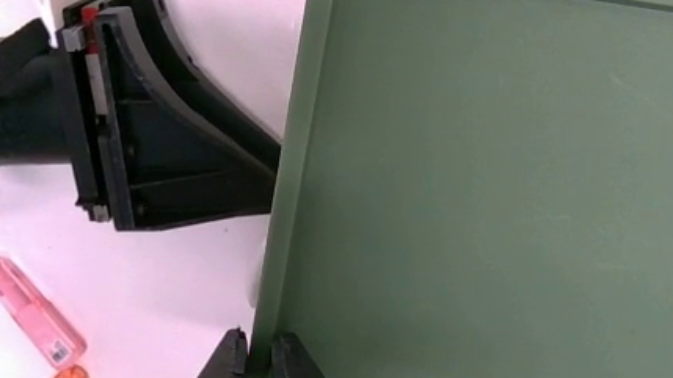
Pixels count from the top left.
| gripper tip distance to the green tray near <512, 184> (cm) | 6.7 |
